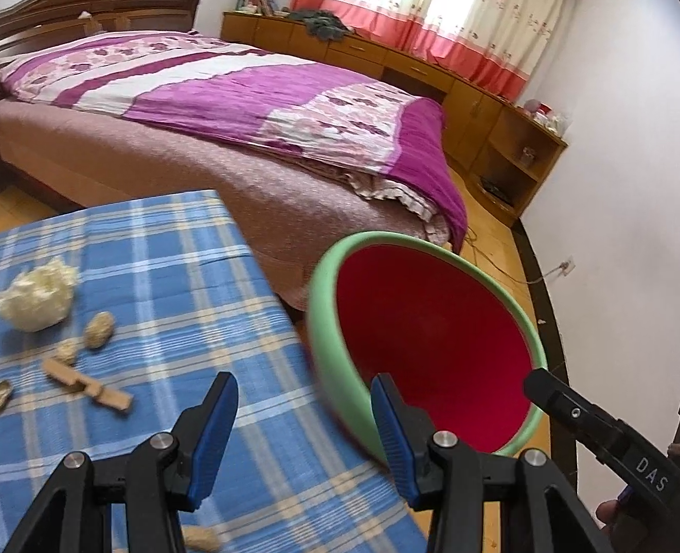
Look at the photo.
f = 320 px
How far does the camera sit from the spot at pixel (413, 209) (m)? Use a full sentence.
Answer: Relative to the camera, the spot at pixel (413, 209) sits at a depth of 0.60 m.
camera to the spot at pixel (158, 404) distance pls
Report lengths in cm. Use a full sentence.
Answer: The distance from the camera to the spot at pixel (158, 404) is 17 cm.
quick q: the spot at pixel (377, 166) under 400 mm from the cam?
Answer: no
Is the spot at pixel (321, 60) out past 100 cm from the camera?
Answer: yes
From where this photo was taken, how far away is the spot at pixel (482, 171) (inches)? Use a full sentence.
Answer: From where the picture was taken, the spot at pixel (482, 171) is about 94 in away.
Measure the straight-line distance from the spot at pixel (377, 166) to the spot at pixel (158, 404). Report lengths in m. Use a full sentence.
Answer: The straight-line distance between the spot at pixel (377, 166) and the spot at pixel (158, 404) is 0.57 m.
